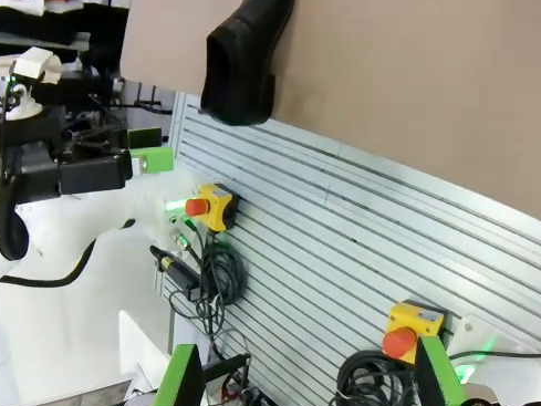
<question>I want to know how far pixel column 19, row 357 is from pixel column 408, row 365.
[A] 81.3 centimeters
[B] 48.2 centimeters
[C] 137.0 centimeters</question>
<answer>C</answer>
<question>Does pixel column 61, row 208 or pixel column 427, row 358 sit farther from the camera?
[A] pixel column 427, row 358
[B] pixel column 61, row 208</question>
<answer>B</answer>
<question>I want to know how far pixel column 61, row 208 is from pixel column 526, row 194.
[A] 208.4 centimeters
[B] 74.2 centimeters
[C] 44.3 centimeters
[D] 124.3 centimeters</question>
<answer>B</answer>
